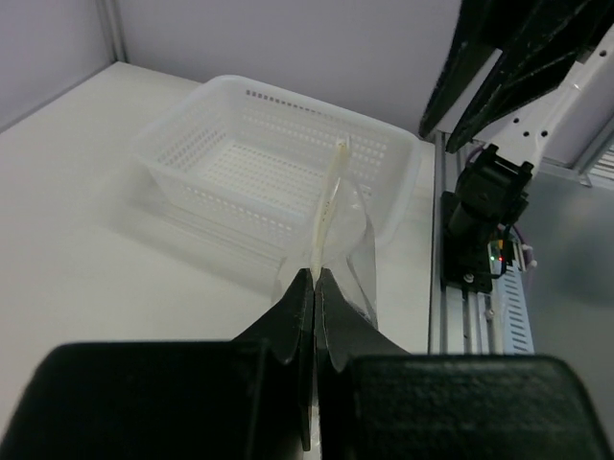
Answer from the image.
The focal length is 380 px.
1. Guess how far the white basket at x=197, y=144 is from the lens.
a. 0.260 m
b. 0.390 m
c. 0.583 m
c
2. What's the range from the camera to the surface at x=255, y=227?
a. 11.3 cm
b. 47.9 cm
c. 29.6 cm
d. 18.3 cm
b
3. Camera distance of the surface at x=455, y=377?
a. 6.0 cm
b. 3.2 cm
b
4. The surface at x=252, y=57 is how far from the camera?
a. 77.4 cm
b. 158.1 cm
a
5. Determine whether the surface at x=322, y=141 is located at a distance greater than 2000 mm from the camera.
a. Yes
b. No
b
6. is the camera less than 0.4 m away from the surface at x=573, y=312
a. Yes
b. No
b
